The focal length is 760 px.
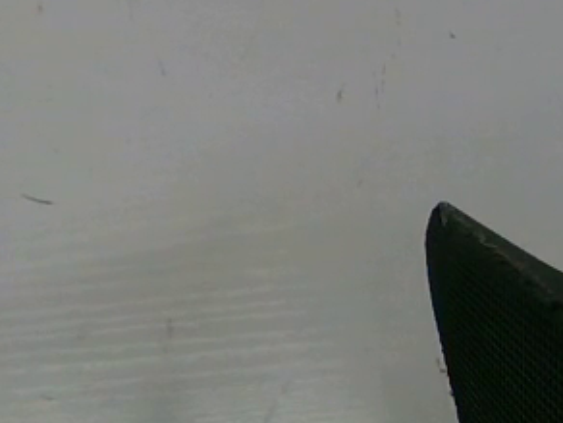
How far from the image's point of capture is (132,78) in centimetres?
27.7

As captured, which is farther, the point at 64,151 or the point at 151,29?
the point at 151,29

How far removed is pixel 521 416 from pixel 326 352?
0.13m

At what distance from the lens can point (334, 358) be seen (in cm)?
23.4

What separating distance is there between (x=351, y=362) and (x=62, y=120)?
132mm

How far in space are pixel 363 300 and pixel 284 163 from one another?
5.4 centimetres

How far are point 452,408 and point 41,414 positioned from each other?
0.12 metres

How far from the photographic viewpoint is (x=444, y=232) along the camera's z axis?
136 millimetres

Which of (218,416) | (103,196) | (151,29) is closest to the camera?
(218,416)

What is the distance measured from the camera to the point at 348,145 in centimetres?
26.2

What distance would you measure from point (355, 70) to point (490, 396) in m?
0.18

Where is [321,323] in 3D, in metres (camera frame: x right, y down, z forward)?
(0.012, 0.034, 0.238)

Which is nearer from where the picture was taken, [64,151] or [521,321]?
[521,321]

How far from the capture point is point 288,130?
10.47 inches

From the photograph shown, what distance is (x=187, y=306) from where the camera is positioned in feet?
0.79

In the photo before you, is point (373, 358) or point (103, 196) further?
point (103, 196)

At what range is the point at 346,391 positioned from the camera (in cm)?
23.0

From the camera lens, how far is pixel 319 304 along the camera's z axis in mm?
240

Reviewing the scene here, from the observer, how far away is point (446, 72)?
273 mm

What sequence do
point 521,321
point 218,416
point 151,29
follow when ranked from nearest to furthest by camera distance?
point 521,321 → point 218,416 → point 151,29

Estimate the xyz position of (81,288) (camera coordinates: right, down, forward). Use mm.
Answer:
(-64, 25, 245)

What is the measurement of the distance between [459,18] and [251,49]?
0.08 m

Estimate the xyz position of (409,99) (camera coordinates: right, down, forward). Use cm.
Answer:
(4.5, -4.0, 26.9)
